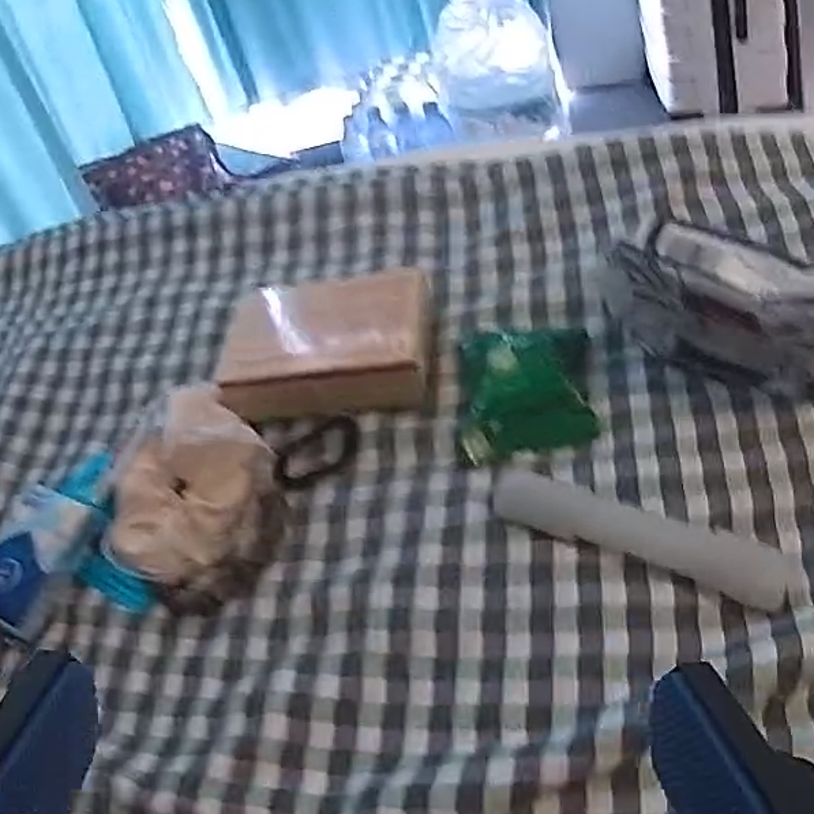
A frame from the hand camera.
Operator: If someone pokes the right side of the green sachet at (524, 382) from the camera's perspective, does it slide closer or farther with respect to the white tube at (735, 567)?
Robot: Farther.
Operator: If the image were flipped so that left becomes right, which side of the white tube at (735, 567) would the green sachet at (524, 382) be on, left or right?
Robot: Right.
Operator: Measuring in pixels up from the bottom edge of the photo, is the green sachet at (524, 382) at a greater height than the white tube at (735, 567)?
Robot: Yes.
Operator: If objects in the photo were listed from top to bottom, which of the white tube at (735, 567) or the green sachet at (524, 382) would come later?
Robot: The white tube.
